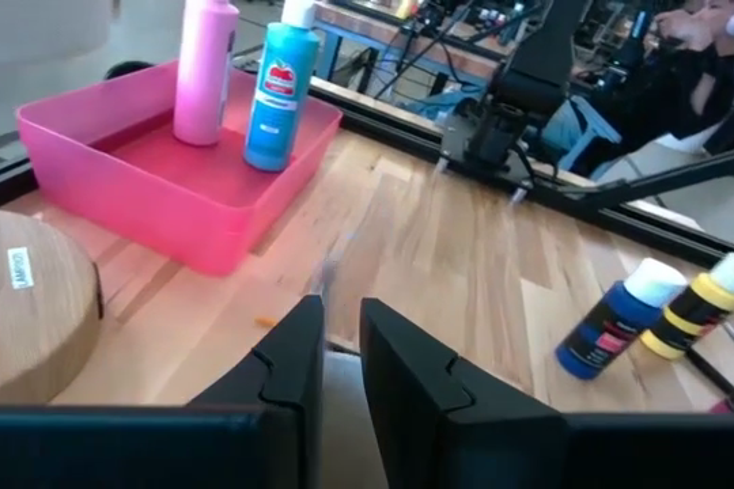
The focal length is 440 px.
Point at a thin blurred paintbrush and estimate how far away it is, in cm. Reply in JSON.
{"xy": [328, 277], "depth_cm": 35.4}
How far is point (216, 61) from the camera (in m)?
0.42
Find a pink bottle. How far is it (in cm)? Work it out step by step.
Location: (205, 68)
Opposite edges: (176, 69), (229, 75)
Span in the image = √((229 − 176)² + (75 − 69)²) = 53 px
True span ≈ 5.1 cm
Depth = focal length × true span / span in the image = 440 × 5.1 / 53 = 42.3 cm
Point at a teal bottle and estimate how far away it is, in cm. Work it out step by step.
Location: (279, 82)
Opposite edges: (258, 79), (308, 89)
Span in the image = √((308 − 258)² + (89 − 79)²) = 51 px
True span ≈ 4.7 cm
Depth = focal length × true span / span in the image = 440 × 4.7 / 51 = 40.5 cm
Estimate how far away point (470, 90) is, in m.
1.94
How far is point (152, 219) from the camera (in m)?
0.31
